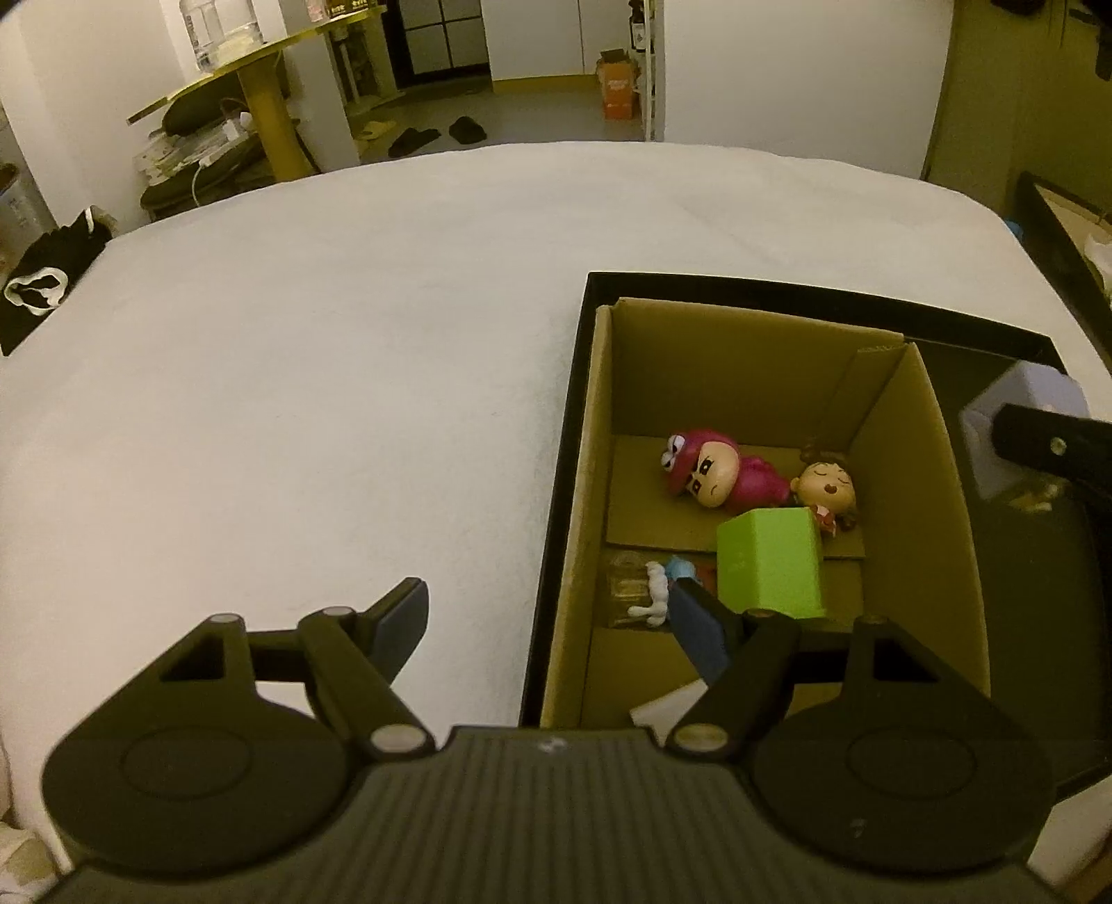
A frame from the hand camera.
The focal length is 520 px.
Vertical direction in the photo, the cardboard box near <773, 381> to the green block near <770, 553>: down.
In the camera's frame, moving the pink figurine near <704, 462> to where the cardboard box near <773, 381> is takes 0.037 metres right, 0.039 metres up and 0.001 metres back.
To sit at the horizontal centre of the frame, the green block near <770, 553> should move left.
